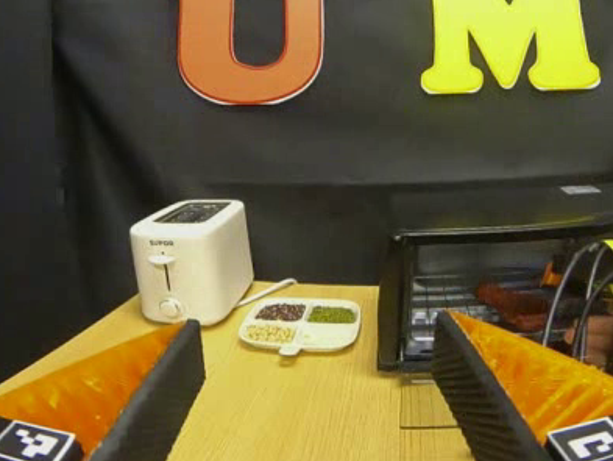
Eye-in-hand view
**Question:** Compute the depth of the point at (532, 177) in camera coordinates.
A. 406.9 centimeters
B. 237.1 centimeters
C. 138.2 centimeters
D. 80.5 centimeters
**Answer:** D

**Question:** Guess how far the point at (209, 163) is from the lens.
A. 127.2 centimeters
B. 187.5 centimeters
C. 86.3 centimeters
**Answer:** C

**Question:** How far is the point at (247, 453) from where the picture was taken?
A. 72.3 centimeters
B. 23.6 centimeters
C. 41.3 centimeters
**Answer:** C

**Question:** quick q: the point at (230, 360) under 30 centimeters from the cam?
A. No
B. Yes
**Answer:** A

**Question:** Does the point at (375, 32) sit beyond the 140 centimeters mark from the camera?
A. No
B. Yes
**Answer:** A

